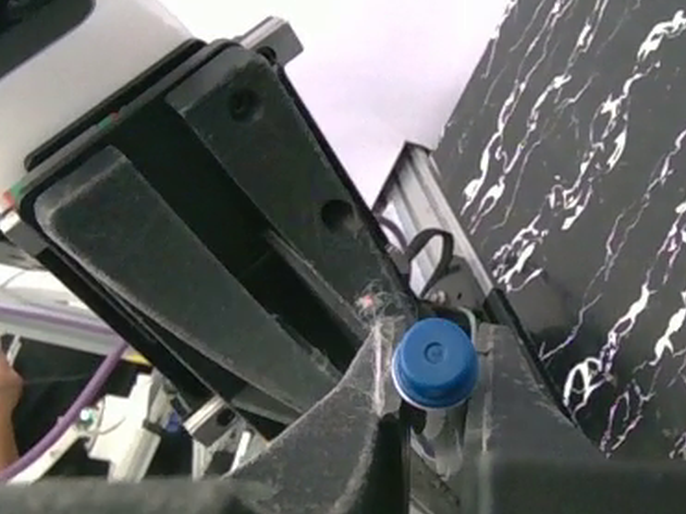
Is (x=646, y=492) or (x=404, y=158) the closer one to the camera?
(x=646, y=492)

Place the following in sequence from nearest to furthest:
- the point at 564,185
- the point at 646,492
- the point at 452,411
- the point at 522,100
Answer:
1. the point at 646,492
2. the point at 452,411
3. the point at 564,185
4. the point at 522,100

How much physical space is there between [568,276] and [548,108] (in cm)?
15.6

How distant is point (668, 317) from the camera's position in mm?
406

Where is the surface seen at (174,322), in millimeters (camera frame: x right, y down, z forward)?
(-35, 14, 184)

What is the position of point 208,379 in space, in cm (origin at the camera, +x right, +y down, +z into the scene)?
(-3.2, 3.0, 20.8)

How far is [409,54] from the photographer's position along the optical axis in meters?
0.786

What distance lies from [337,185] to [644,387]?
0.287 meters

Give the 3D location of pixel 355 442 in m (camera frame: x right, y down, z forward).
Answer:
(0.002, 0.020, 0.089)

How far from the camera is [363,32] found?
2.531 feet

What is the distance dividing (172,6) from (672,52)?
457 mm

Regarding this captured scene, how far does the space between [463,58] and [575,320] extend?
1.214ft

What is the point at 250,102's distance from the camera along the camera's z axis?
185 millimetres

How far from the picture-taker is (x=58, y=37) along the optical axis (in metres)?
0.181

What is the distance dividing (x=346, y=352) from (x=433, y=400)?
84 millimetres

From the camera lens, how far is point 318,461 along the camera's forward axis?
0.276 feet

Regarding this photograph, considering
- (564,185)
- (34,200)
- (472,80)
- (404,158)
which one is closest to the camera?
(34,200)

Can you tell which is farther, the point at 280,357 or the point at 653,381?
the point at 653,381

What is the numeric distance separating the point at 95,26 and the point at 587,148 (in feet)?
1.336

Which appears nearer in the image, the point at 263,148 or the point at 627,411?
the point at 263,148

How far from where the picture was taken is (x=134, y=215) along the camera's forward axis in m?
0.178

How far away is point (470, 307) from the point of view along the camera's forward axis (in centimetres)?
61.3

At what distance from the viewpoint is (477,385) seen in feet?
0.352
